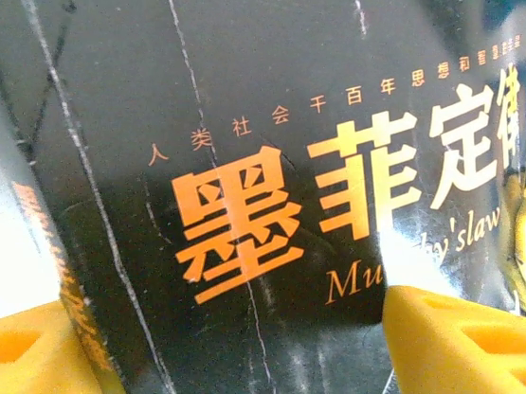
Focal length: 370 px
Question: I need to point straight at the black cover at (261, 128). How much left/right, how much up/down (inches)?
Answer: Right 0.0 inches, up 1.9 inches

